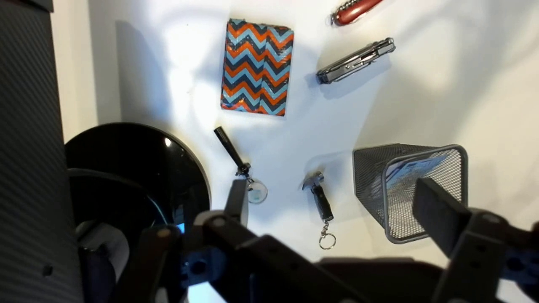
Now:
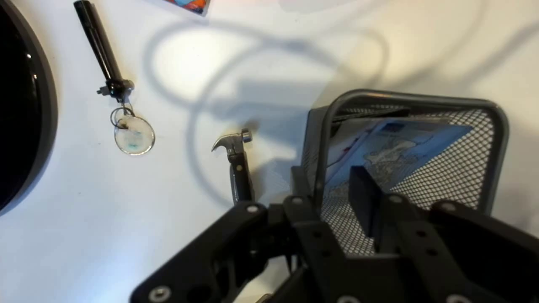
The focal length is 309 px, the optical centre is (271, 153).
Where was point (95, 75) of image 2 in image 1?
[230, 165]
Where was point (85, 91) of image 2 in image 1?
[225, 176]
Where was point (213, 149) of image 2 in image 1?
[302, 188]
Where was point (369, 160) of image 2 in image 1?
[399, 178]
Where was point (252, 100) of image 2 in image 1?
[318, 154]
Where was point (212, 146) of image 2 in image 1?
[301, 186]
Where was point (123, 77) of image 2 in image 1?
[243, 161]
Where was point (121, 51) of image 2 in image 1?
[240, 148]
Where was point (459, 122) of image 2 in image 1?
[442, 155]
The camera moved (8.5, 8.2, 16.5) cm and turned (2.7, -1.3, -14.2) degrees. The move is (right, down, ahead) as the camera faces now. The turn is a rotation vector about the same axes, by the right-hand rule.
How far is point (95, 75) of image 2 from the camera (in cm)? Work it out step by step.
In image 1: (230, 165)
Lens distortion: small
With the camera's turn undone = (230, 165) rotated by (-2.7, 1.3, 14.2) degrees = (233, 170)
Disparity in x = 233 - 95 = 138 px
Pixels from centre = 233 - 271 = -38 px
Depth = (focal length * move right - pixels from centre * move ahead) / disparity = (309 * 8.5 - (-38) * 16.5) / 138 = (2626.5 - (-627)) / 138 = 3253.5 / 138 = 23.6 cm
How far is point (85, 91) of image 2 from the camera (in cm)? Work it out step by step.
In image 1: (225, 176)
Lens distortion: small
With the camera's turn undone = (225, 176) rotated by (-2.7, 1.3, 14.2) degrees = (226, 179)
Disparity in x = 226 - 85 = 141 px
Pixels from centre = 226 - 271 = -45 px
Depth = (focal length * move right - pixels from centre * move ahead) / disparity = (309 * 8.5 - (-45) * 16.5) / 141 = (2626.5 - (-742.5)) / 141 = 3369 / 141 = 23.9 cm
